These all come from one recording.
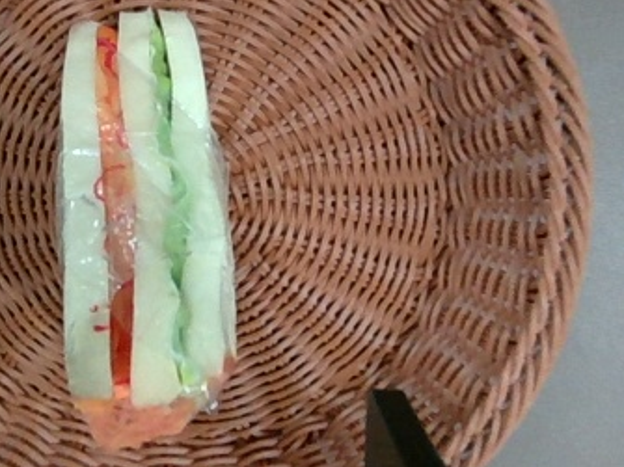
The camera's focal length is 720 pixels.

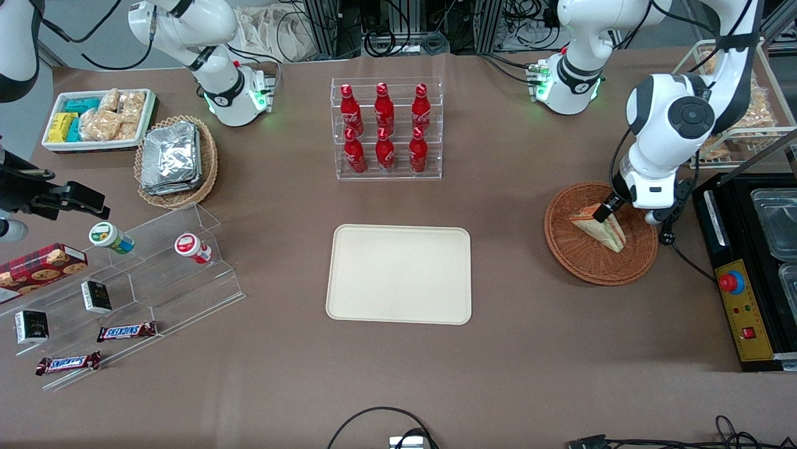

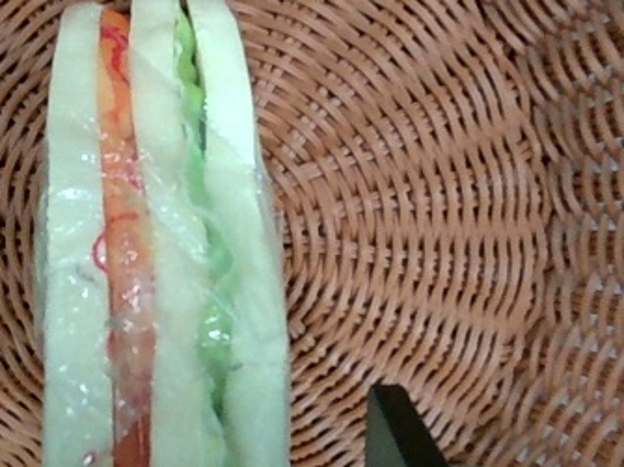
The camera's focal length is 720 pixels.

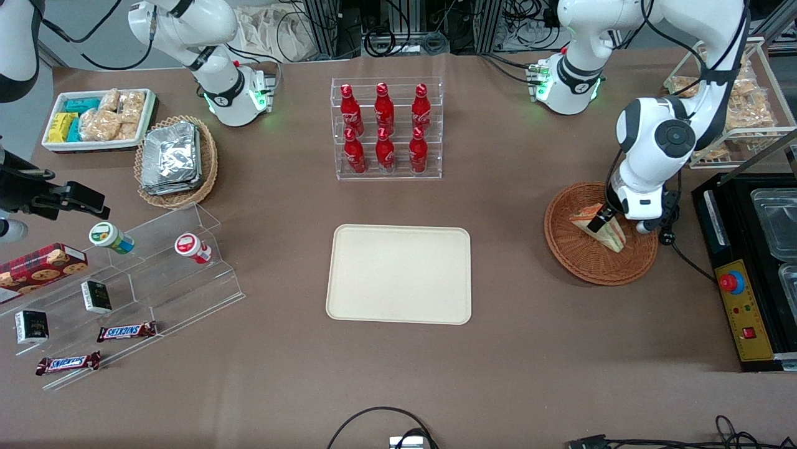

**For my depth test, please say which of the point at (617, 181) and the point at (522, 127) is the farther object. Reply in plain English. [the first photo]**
Of the pair the point at (617, 181) and the point at (522, 127), the one farther out is the point at (617, 181).

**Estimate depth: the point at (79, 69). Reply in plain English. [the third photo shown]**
Judging by eye, the point at (79, 69) is 17.0 centimeters from the camera.

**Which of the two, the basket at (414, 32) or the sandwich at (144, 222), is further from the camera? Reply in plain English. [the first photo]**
Of the pair the basket at (414, 32) and the sandwich at (144, 222), the one farther out is the basket.

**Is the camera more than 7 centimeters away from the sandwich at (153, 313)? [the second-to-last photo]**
yep

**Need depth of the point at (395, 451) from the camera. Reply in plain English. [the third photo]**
The distance between the lens and the point at (395, 451) is 13.1 centimeters.

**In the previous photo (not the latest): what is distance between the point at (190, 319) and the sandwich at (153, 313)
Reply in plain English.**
The 3D distance between the point at (190, 319) and the sandwich at (153, 313) comes to 0.7 centimeters.

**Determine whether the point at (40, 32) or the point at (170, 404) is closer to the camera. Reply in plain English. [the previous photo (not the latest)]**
Of the two, the point at (40, 32) and the point at (170, 404), the one nearest the camera is the point at (170, 404).

